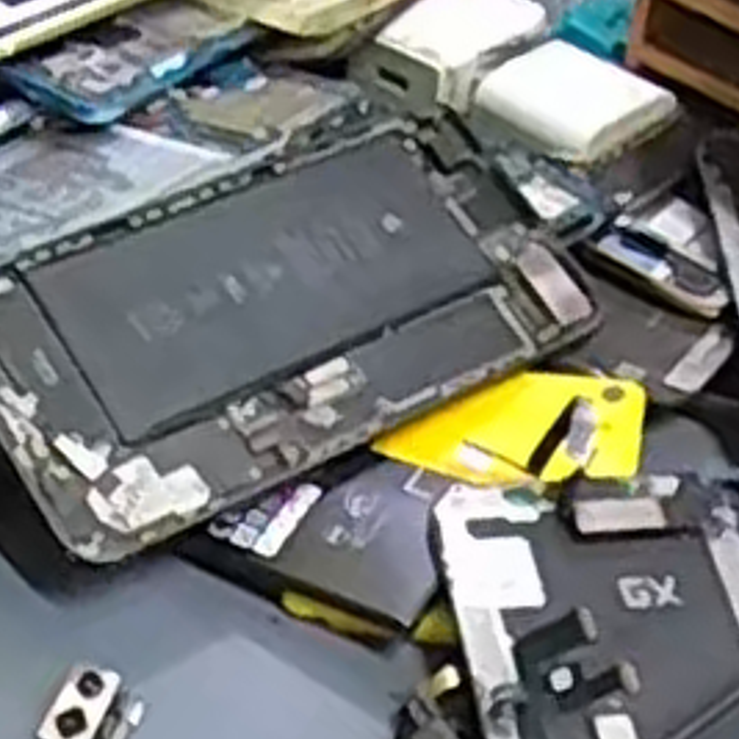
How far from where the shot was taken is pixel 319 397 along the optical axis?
385mm

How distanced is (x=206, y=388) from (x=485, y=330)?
0.074 m

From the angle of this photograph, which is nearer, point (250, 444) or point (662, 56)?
point (250, 444)

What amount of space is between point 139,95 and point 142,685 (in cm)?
17.8

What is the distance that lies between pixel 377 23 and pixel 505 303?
0.132 m

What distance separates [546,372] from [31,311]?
0.124 meters

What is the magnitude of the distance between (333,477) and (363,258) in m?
0.060

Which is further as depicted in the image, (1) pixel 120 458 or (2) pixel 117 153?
(2) pixel 117 153

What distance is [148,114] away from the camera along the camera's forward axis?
458 mm

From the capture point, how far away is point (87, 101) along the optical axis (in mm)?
448

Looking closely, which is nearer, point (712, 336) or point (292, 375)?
point (292, 375)

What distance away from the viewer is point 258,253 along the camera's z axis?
1.308 ft

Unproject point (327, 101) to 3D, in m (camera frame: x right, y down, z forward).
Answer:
(-0.012, -0.073, 0.460)

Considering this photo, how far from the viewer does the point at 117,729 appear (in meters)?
0.336

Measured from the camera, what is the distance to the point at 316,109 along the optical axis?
0.455m

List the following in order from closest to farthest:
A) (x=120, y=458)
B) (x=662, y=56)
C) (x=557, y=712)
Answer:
(x=557, y=712) < (x=120, y=458) < (x=662, y=56)

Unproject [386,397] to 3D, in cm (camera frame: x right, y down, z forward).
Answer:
(0.4, 0.6, 39.2)

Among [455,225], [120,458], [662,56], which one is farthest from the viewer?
[662,56]

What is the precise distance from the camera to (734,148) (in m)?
0.470

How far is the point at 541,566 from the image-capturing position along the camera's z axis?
1.178 feet

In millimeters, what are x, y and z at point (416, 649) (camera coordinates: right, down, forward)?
(10, 59, 354)

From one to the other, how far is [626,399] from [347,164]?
0.296 feet

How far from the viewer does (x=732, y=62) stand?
491 millimetres
